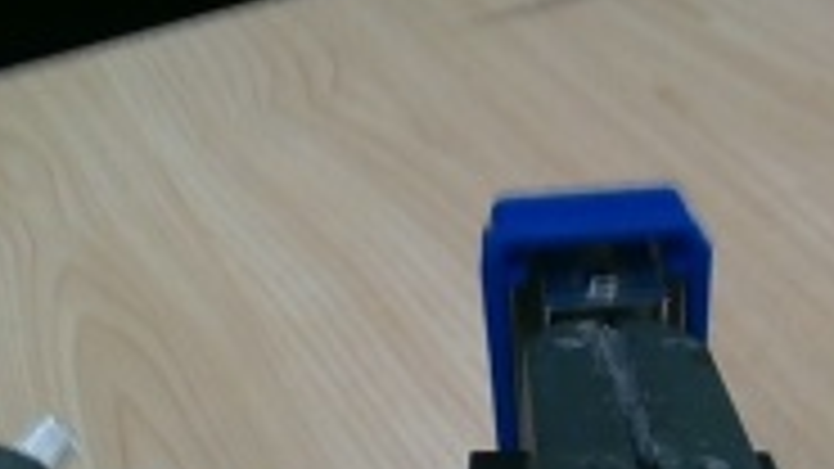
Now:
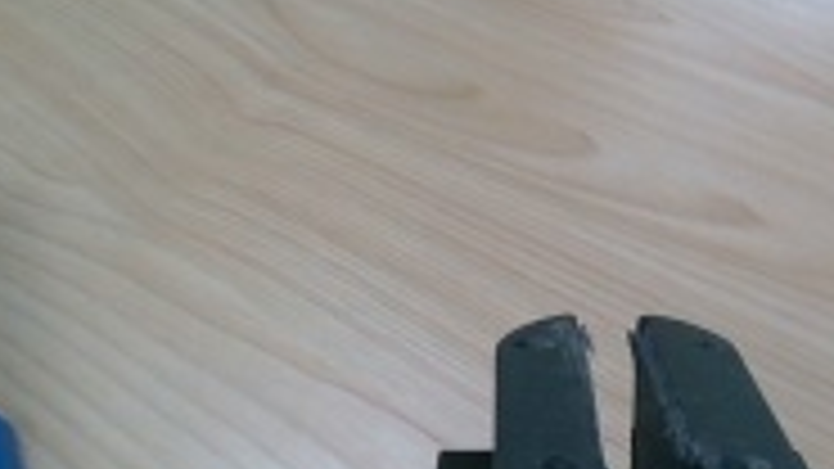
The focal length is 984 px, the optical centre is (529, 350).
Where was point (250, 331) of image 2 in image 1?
out of view
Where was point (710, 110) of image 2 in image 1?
out of view
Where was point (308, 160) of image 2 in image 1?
out of view
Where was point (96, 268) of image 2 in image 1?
out of view
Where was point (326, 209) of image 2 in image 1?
out of view
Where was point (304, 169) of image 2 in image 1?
out of view
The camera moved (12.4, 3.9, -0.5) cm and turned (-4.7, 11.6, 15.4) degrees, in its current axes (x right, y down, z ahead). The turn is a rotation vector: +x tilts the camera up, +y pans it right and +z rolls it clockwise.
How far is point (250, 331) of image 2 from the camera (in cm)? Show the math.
Match in image 1: out of view, so can't triangulate
Estimated depth: about 22.8 cm
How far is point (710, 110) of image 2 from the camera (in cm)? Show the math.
Match in image 1: out of view, so can't triangulate
Estimated depth: about 27.1 cm
